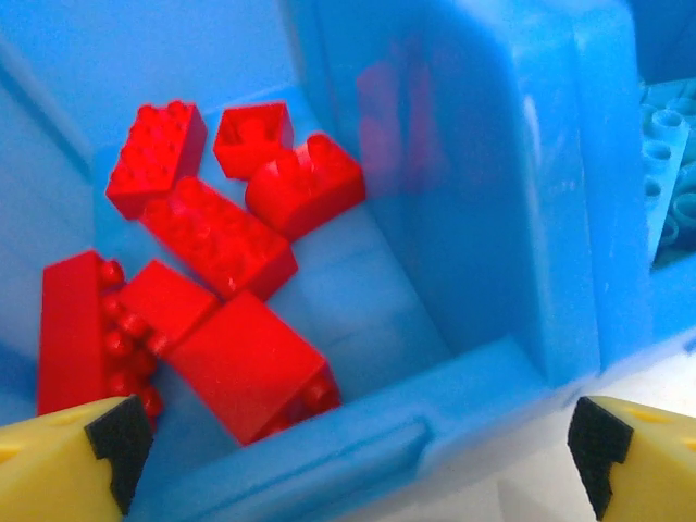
- the red lego @ (163, 149) from gripper fingertips: 0.16 meters
